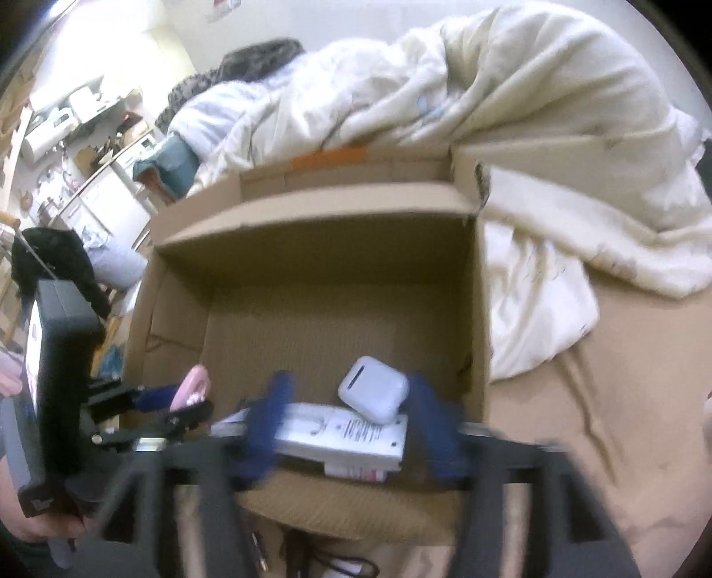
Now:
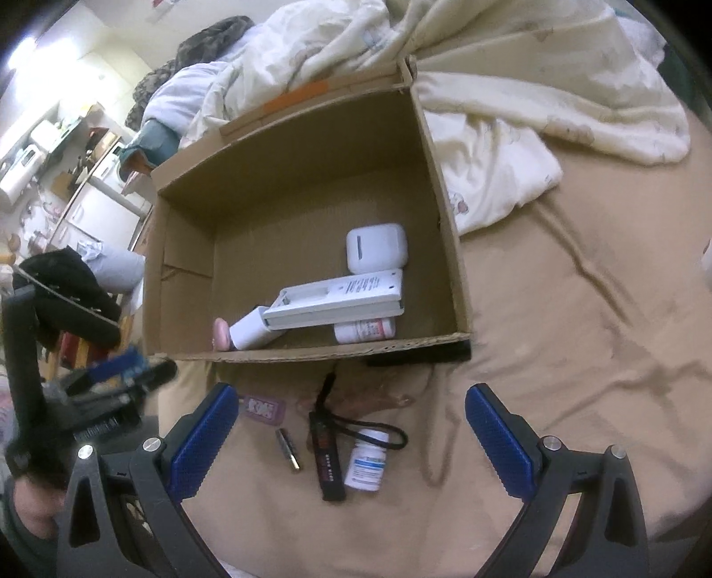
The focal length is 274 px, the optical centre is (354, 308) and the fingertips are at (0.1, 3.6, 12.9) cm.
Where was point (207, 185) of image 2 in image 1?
[210, 255]
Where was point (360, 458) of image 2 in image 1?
out of view
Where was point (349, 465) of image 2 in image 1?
out of view
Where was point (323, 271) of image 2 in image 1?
[322, 391]
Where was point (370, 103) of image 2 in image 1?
[425, 223]
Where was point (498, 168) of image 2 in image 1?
[537, 311]
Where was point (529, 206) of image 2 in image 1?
[556, 356]
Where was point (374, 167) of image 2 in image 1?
[401, 280]
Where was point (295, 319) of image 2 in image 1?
[284, 447]
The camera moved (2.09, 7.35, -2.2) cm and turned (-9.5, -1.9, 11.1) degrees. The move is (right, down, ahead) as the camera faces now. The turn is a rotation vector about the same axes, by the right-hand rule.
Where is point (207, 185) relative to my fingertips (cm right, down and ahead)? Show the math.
Same point in image 1: (210, 255)
Lens distortion: too large to triangulate
Estimated depth ≈ 24.2 cm
Right of the camera ≈ -15.7 cm
Down from the camera ≈ -13.2 cm
Offset = (right, down, depth) - fingertips = (-15.7, -13.2, 24.2) - (0.1, 3.6, 12.9) = (-15.8, -16.8, 11.3) cm
Would closing now pinch that exact spot? no
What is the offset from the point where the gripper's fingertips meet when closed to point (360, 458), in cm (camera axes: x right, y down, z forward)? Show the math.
Same point in image 1: out of view, so can't triangulate
Estimated depth ≈ 18.2 cm
Right of the camera ≈ 0.5 cm
Down from the camera ≈ 11.1 cm
Offset = (right, down, depth) - fingertips = (0.5, 11.1, 18.2) - (0.1, 3.6, 12.9) = (0.4, 7.5, 5.3) cm
Would closing now pinch that exact spot? no
